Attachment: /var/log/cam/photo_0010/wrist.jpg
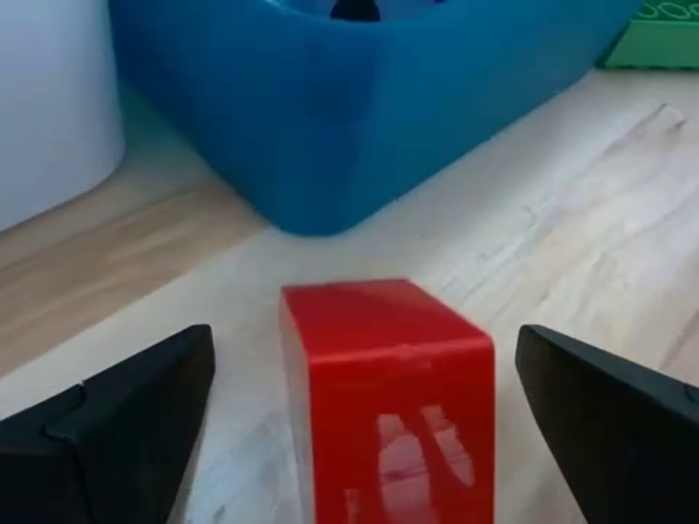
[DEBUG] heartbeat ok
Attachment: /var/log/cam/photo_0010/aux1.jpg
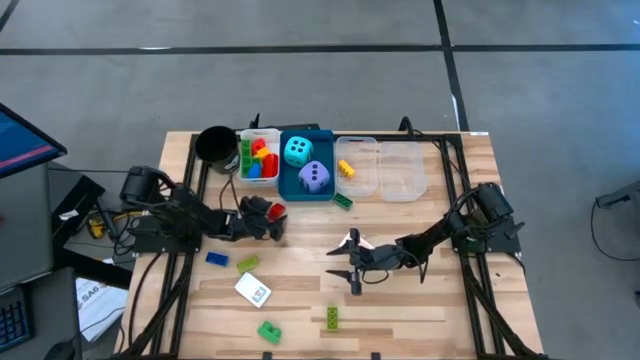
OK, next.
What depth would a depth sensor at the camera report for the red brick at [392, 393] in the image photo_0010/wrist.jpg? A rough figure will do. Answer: Looks like 7 centimetres.
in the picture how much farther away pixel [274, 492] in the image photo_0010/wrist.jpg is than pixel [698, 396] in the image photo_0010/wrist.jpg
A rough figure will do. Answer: Roughly 2 centimetres.
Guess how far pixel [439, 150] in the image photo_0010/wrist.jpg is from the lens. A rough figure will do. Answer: Pixel [439, 150] in the image photo_0010/wrist.jpg sits about 14 centimetres away.
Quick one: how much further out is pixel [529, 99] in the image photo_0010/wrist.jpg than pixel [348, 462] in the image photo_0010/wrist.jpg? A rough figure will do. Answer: Depth difference is 9 centimetres.
